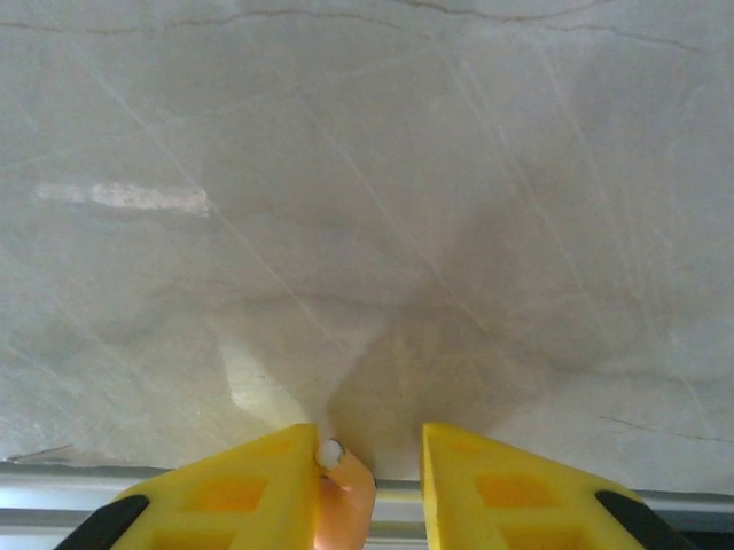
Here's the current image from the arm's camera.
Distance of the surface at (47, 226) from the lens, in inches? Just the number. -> 2.7
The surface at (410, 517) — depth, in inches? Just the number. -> 4.3
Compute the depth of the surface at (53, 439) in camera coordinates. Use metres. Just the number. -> 0.092
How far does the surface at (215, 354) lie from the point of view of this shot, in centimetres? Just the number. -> 8.2
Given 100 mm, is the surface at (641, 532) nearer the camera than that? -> Yes.
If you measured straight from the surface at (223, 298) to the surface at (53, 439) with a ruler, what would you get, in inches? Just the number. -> 2.1
